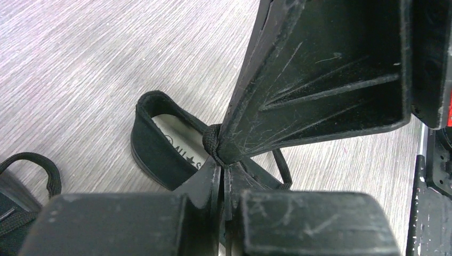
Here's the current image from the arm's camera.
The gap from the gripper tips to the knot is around thirty-six millimetres.
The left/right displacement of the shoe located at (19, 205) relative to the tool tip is one hundred thirty-nine millimetres left.
